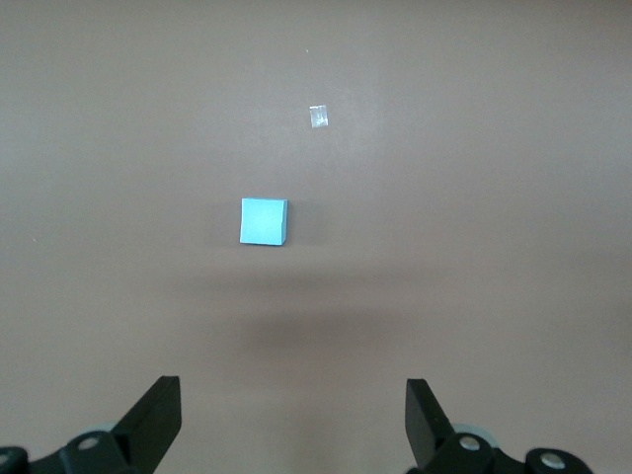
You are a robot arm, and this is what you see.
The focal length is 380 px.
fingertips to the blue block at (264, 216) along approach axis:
0.379 m.
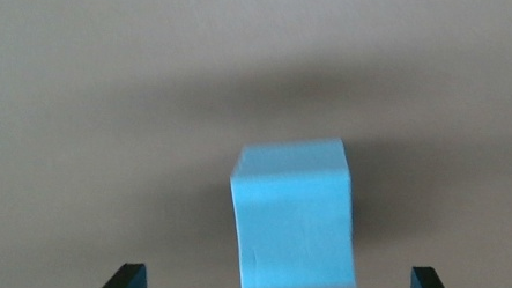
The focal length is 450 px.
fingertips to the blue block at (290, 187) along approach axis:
0.040 m.
